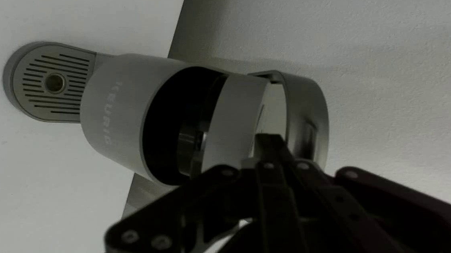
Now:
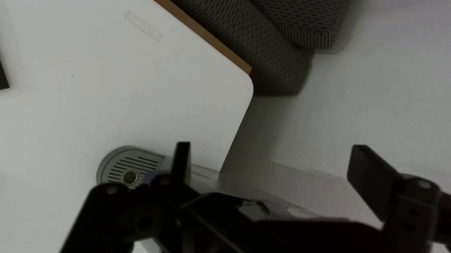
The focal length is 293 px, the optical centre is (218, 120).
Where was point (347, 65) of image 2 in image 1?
out of view
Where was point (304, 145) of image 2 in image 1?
[248, 35]
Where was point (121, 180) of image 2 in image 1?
[43, 87]
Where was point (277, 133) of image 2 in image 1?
[216, 25]
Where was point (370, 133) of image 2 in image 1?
[318, 12]
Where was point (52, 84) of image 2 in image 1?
out of view
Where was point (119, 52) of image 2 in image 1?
out of view
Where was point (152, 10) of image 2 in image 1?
out of view
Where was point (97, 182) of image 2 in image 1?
[8, 93]
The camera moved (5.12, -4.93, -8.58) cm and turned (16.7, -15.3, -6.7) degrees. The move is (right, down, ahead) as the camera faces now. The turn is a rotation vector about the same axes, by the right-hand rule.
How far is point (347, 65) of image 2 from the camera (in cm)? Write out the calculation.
In image 1: out of view, so can't triangulate
Depth by eye: about 83.8 cm
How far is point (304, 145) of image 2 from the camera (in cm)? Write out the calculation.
In image 1: (248, 35)
Lens distortion: small
With the camera's turn undone = (248, 35) rotated by (-16.7, 15.3, 6.7) degrees = (334, 129)
Parallax in x = 334 - 304 = 30 px
Pixels from centre = 334 - 218 = 116 px
Depth = (focal length * move right - pixels from centre * move ahead) / parallax = (293 * 5.12 - 116 * (-8.58)) / 30 = (1500.16 - (-995.28)) / 30 = 2495.44 / 30 = 83.2 cm
